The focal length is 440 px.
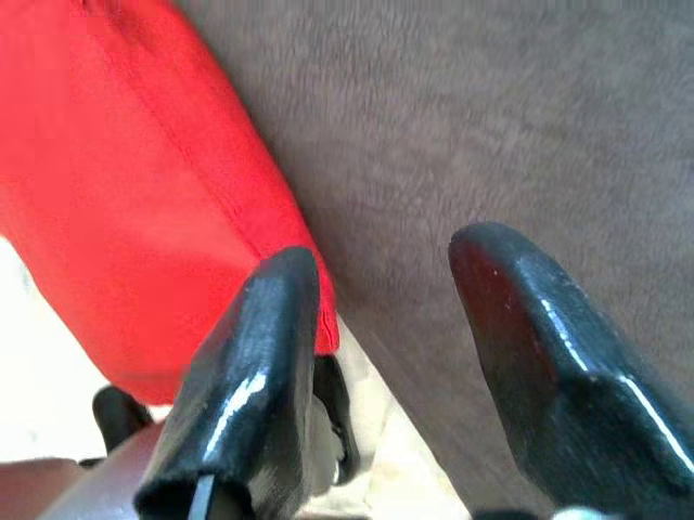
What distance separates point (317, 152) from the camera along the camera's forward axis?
235mm

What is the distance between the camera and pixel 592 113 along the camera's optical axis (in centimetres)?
20.2

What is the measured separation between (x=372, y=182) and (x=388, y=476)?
1.906 ft

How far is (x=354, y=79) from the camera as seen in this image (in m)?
0.230

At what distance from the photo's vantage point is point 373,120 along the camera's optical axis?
0.228 meters

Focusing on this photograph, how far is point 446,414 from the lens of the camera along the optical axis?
22.1 centimetres

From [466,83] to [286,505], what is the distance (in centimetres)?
20.7

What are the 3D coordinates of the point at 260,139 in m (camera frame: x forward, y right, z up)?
(0.225, -0.044, 0.061)

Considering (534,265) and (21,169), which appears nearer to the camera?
(534,265)

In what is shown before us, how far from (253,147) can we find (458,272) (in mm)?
147

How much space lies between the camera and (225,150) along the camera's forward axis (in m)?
0.209

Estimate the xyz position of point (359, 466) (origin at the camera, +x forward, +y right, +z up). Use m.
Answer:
(0.673, 0.022, -0.325)

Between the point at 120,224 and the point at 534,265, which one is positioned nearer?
the point at 534,265

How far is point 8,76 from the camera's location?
0.216 meters

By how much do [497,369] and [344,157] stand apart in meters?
0.171

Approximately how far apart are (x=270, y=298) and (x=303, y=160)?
178mm

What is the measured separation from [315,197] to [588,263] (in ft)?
0.451

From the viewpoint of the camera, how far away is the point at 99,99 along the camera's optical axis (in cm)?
20.7

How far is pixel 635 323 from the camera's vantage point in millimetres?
196

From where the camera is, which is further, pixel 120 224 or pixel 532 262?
pixel 120 224

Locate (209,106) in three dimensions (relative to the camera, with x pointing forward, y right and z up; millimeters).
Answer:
(219, -68, 76)
